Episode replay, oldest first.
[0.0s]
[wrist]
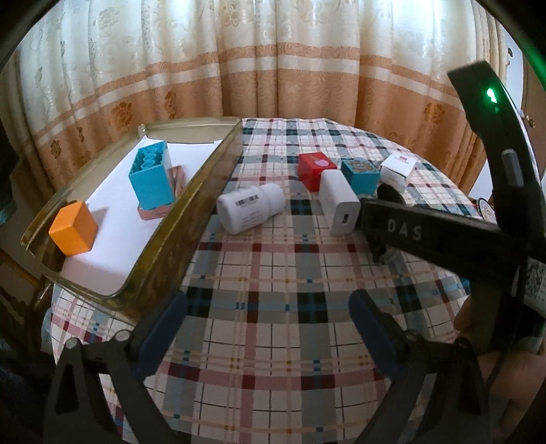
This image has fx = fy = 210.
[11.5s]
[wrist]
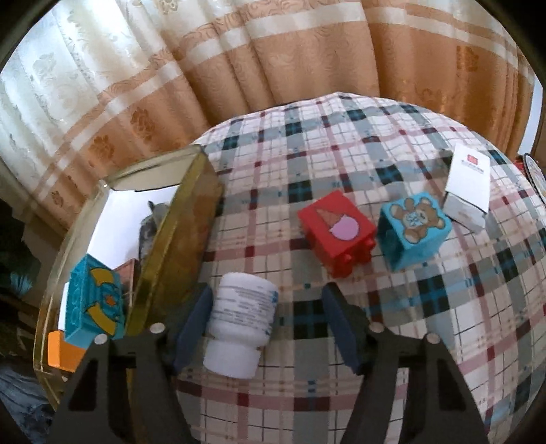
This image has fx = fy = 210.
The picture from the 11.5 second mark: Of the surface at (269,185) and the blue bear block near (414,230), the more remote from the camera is the surface at (269,185).
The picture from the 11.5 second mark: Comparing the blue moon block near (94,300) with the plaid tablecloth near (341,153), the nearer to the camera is the blue moon block.
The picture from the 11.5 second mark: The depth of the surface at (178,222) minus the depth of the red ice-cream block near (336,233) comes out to 27mm.
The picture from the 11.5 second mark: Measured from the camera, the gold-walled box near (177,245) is 135mm away.
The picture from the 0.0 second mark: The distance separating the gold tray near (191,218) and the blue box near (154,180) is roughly 47mm.
